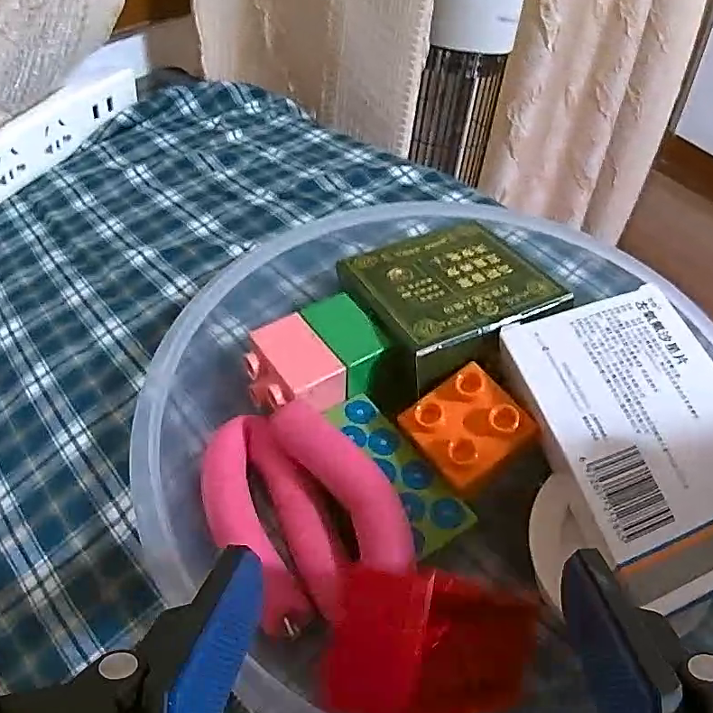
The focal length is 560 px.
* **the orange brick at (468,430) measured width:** 1.2 inches
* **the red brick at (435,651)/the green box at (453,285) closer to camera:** the red brick
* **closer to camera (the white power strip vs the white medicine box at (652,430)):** the white medicine box
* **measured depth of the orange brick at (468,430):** 6.5 inches
